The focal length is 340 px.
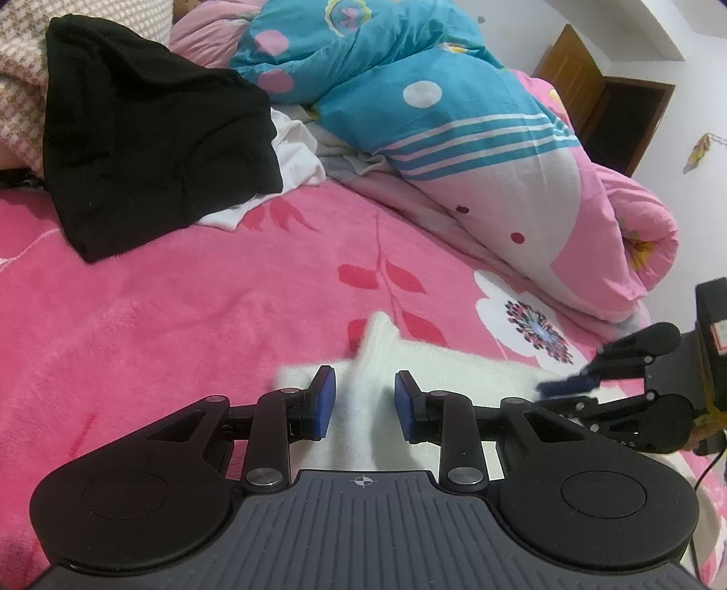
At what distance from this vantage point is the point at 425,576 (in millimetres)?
37

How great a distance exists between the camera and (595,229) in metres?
0.40

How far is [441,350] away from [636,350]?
0.18 m

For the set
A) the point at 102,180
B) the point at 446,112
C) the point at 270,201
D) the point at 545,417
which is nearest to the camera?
the point at 545,417

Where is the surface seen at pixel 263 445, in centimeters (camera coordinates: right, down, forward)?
(-2.4, 3.4, 7.2)

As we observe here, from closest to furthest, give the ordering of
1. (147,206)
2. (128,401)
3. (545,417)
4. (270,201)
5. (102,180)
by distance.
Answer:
(545,417), (128,401), (102,180), (147,206), (270,201)

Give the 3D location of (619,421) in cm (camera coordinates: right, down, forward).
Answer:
(18.5, 8.9, 18.5)

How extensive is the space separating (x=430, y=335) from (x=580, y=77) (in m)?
2.71

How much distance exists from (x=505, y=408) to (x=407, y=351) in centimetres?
11.2

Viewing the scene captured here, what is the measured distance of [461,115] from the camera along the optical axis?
420 millimetres

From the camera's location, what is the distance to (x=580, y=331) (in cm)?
54.5

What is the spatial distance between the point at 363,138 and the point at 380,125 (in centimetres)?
4.1

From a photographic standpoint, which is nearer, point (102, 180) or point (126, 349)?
point (126, 349)

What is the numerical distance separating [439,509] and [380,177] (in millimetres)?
534

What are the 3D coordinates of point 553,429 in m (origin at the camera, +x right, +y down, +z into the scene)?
(0.051, 0.035, 0.078)

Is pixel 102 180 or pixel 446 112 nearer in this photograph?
pixel 102 180

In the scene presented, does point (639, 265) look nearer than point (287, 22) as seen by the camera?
No

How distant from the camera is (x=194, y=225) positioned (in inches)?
10.09

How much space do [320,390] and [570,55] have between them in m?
2.73

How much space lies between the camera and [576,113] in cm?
198.2

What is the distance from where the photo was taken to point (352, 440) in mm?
133

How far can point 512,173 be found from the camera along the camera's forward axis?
0.41 m

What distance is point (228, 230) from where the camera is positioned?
275 millimetres
